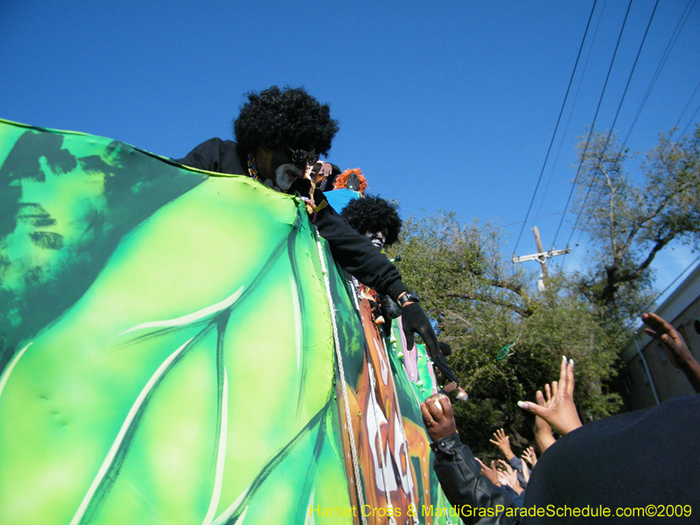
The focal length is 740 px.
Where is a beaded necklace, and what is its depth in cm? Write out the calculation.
Position in the image: (305, 199)
Opposite edges: (248, 163), (321, 209)
Size in the image = √((321 − 248)² + (209 − 163)²) = 86 px
Physical size ≈ 26.0 cm
Depth = focal length × physical size / size in the image = 740 × 26.0 / 86 = 223.7 cm
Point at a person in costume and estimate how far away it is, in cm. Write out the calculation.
Position in the image: (286, 164)
Opposite edges: (241, 107), (436, 351)
Size in the image = √((436 − 241)² + (351 − 107)²) = 312 px
Physical size ≈ 96.6 cm
Depth = focal length × physical size / size in the image = 740 × 96.6 / 312 = 229.1 cm
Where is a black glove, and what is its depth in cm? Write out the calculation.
Position in the image: (418, 327)
Opposite edges: (405, 305), (435, 354)
Size in the image = √((435 − 405)² + (354 − 305)²) = 57 px
Physical size ≈ 18.9 cm
Depth = focal length × physical size / size in the image = 740 × 18.9 / 57 = 245.4 cm
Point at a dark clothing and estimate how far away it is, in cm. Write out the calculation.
Position in the image: (325, 220)
Opposite edges: (200, 143), (407, 289)
Size in the image = √((407 − 200)² + (289 − 143)²) = 253 px
Physical size ≈ 81.4 cm
Depth = focal length × physical size / size in the image = 740 × 81.4 / 253 = 238.1 cm
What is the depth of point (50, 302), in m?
1.654
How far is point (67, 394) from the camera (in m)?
1.617
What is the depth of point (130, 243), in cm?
175.9
